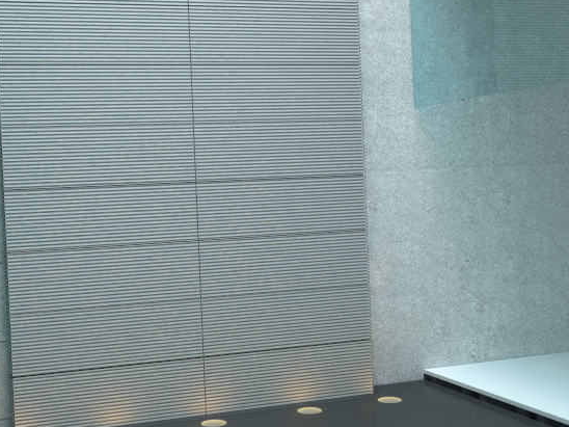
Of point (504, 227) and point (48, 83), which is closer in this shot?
point (48, 83)

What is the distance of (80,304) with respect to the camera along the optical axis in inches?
183

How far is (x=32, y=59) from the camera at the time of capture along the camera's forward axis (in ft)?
14.8

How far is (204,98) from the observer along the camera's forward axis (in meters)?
4.86

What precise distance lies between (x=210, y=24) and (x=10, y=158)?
127 cm

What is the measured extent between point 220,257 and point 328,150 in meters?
0.86

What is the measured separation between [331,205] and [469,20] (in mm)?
1239

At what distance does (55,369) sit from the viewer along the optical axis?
461 centimetres

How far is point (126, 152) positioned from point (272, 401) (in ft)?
5.15

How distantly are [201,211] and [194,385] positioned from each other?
3.04 feet

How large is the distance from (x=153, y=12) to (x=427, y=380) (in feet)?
8.78

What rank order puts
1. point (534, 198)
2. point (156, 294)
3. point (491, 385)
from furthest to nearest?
point (534, 198), point (491, 385), point (156, 294)

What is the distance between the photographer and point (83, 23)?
15.1 ft

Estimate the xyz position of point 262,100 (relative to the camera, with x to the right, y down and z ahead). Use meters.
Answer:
(-0.12, -0.61, 4.98)

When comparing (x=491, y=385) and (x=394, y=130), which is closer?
(x=491, y=385)

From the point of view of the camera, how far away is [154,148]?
4764 millimetres

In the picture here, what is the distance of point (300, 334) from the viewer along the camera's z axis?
5.09m

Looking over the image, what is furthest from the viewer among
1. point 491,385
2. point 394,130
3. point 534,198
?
point 534,198

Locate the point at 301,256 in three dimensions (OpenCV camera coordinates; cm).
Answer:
(9, 23, 510)

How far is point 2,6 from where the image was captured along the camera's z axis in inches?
176

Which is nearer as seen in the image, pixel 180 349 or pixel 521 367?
pixel 180 349

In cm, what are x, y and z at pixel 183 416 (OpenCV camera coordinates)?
(-54, 107, 485)

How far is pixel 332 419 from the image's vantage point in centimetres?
475
